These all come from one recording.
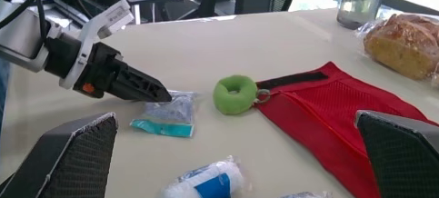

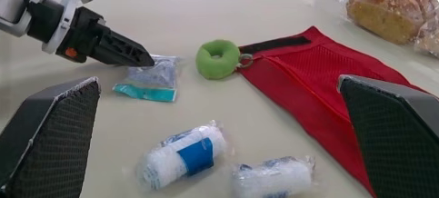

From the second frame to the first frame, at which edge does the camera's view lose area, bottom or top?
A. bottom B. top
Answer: A. bottom
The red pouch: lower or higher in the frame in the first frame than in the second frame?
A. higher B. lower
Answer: B. lower
